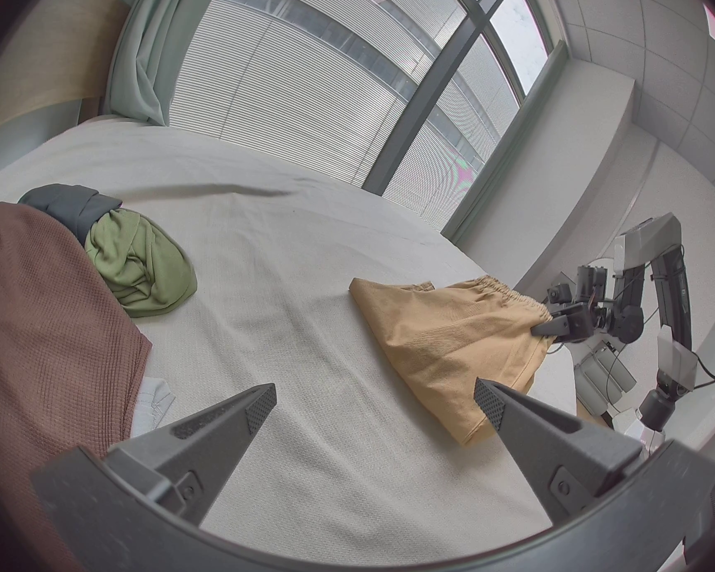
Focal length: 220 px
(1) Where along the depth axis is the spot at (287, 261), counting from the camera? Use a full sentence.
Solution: The depth of the spot at (287, 261) is 31.0 cm.
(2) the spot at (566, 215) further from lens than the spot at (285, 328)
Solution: yes
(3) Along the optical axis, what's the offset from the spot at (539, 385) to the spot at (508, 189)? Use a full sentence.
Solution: Compared with the spot at (539, 385), the spot at (508, 189) is farther from the lens by 124.3 cm.
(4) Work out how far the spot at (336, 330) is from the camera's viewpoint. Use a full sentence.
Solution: From where the picture was taken, the spot at (336, 330) is about 25.4 cm away.
